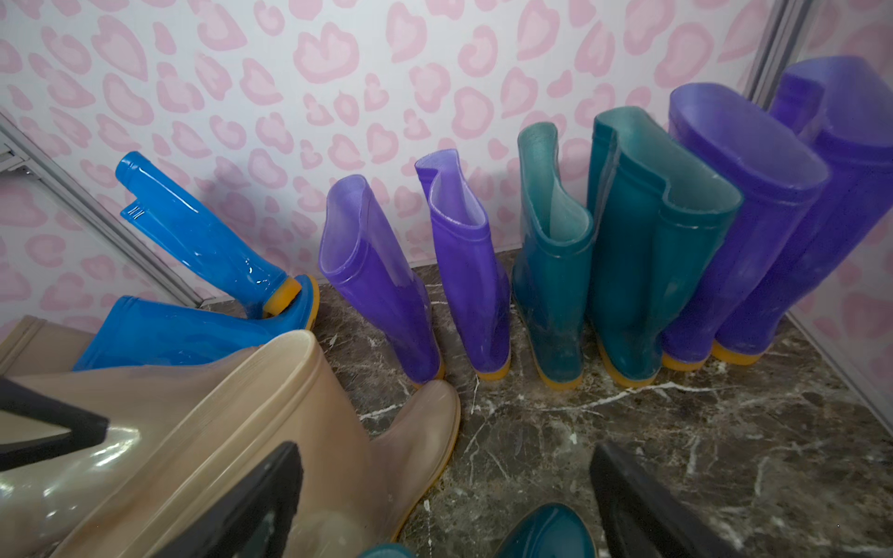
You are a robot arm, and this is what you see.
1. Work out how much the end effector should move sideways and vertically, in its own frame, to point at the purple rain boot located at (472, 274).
The gripper should go 2.6 centimetres to the right and 3.8 centimetres down.
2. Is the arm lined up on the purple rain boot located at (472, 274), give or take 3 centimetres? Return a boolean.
false
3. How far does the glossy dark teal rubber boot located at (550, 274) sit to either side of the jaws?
Maybe 8.1 centimetres to the right.
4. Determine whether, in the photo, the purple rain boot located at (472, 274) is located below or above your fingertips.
The purple rain boot located at (472, 274) appears above the fingertips in the photo.
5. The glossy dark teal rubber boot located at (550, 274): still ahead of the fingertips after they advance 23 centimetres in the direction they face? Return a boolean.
false
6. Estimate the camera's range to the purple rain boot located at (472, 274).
Maybe 29.4 centimetres.
